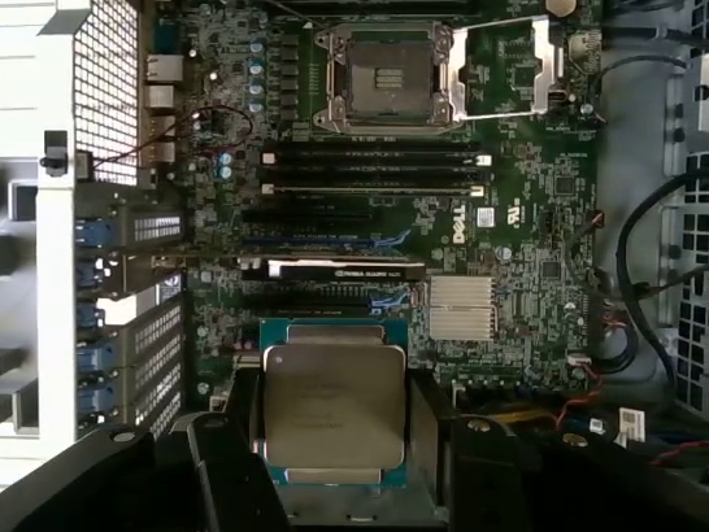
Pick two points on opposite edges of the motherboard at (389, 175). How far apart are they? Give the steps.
Actual size ≈ 30.2 cm
Endpoints: (159, 180), (595, 172)
Size in the image = √((595 − 159)² + (180 − 172)²) = 436 px
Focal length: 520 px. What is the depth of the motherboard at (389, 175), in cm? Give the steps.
Depth = focal length × actual size / size in the image = 520 × 30.2 / 436 = 36.0 cm
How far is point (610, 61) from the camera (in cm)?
36.1
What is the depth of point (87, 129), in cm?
25.9
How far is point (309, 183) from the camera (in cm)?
35.6
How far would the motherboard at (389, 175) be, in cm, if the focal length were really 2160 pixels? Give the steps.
Depth = focal length × actual size / size in the image = 2160 × 30.2 / 436 = 149.6 cm
